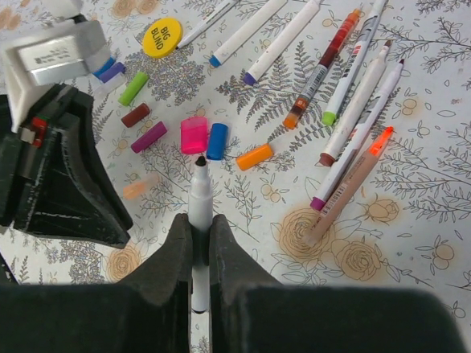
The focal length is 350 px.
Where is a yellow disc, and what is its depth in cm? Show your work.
Pixel: (163, 34)
Edges: (146, 54), (179, 21)
Size in the image = √((179 − 146)² + (54 − 21)²) = 47 px
Physical size ≈ 5.0 cm
Depth = focal length × physical size / size in the image = 350 × 5.0 / 47 = 37.2 cm
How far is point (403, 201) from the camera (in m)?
0.241
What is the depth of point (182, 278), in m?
0.082
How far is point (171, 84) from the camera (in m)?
0.368
